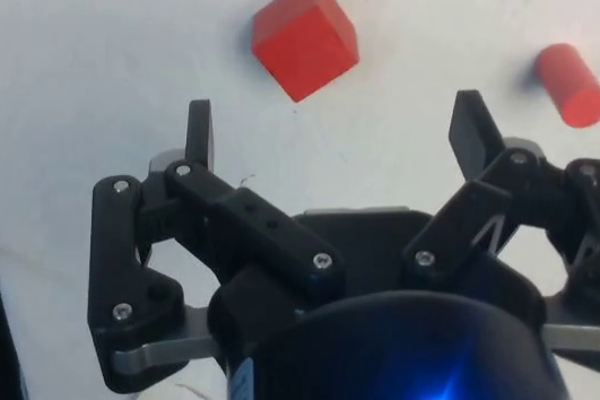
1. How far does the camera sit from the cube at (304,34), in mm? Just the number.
412
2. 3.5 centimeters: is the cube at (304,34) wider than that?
yes
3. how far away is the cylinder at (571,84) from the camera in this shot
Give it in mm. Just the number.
429
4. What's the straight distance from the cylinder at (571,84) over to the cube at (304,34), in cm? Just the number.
16.9
